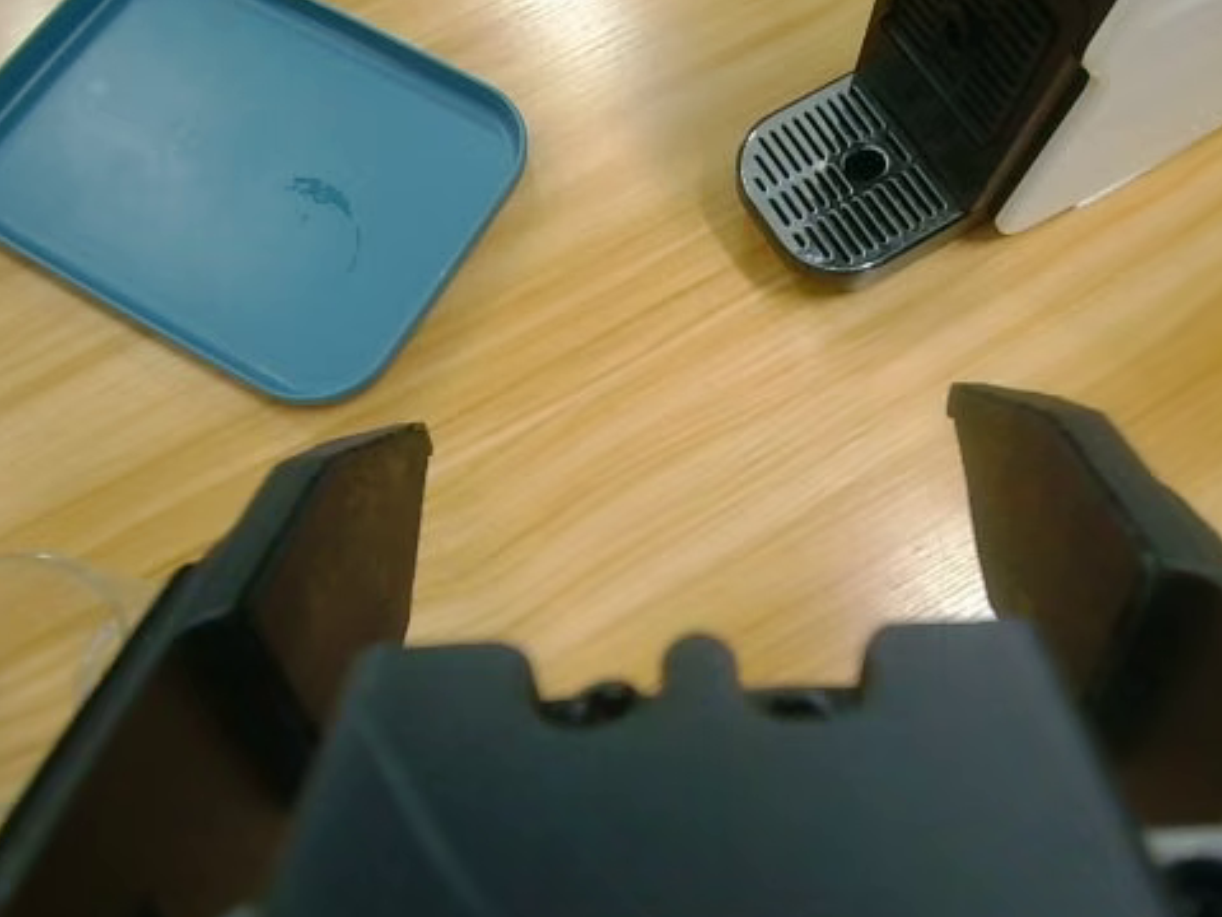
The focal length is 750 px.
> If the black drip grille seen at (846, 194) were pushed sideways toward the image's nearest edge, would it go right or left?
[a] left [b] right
b
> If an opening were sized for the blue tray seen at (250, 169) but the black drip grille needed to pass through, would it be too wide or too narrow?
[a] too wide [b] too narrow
a
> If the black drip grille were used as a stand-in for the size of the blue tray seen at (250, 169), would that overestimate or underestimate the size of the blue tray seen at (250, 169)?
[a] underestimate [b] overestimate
a
